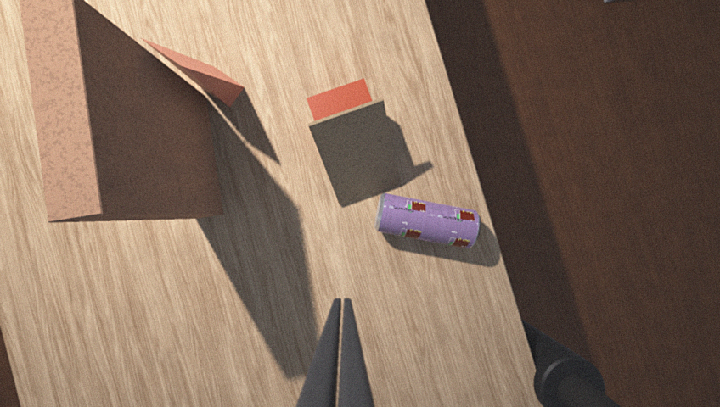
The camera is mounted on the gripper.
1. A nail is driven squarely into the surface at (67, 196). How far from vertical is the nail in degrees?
0°
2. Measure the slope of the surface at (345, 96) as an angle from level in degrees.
0°
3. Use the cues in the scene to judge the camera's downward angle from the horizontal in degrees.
88°
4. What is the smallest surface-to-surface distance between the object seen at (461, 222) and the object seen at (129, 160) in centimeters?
21.5 cm
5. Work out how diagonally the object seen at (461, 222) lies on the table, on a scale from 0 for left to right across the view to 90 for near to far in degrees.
11°
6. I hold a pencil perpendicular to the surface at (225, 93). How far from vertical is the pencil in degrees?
90°
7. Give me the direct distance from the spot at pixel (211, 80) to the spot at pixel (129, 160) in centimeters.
16.4 cm
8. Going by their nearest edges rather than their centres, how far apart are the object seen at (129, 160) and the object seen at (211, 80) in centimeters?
0.7 cm
